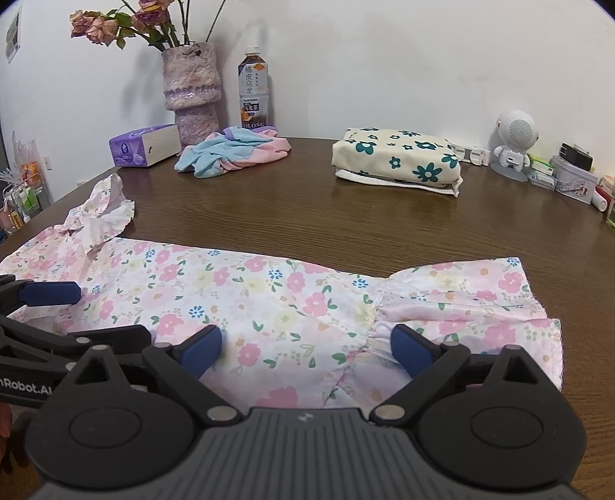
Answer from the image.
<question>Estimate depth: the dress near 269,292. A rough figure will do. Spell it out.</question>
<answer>One hundred eighty-two millimetres.</answer>
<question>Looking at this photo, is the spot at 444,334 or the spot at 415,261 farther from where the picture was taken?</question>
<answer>The spot at 415,261.</answer>
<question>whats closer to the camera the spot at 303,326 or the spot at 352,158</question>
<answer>The spot at 303,326.</answer>
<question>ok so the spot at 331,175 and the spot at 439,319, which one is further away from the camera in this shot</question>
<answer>The spot at 331,175.</answer>
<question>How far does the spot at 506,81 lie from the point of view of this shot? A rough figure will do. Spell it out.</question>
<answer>Three hundred seventy-two millimetres.</answer>
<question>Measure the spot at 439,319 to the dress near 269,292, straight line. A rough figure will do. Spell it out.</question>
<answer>One hundred five millimetres.</answer>
